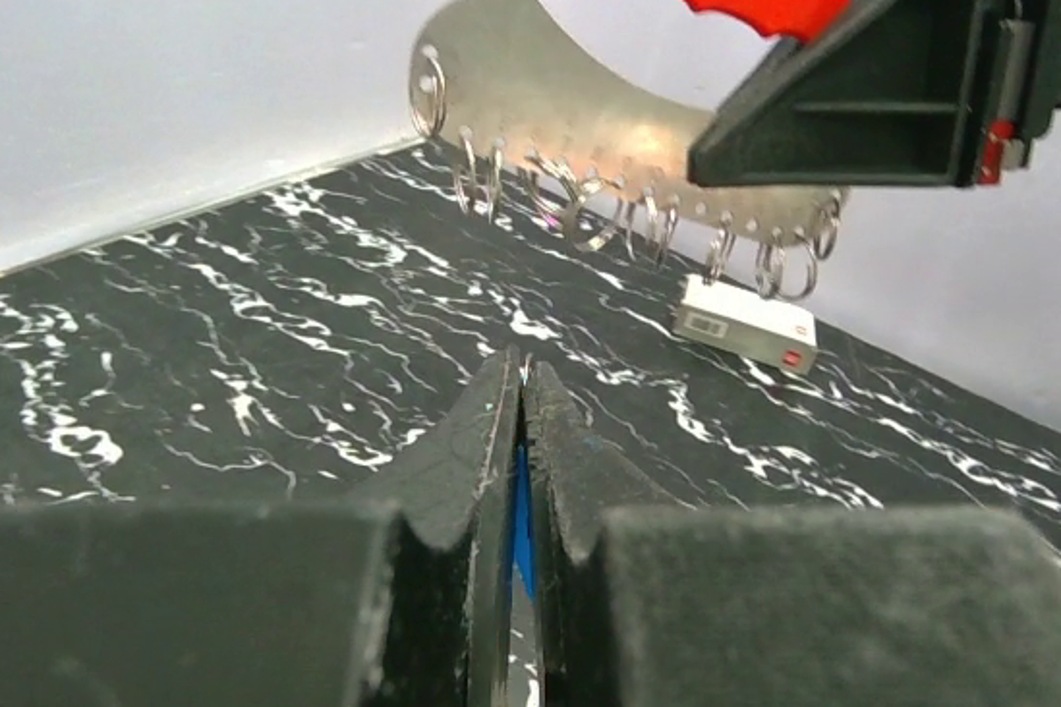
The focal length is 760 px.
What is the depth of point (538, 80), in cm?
21.8
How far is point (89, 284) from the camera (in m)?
0.538
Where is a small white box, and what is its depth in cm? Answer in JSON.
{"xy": [772, 333], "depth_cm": 62.5}
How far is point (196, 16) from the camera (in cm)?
60.5
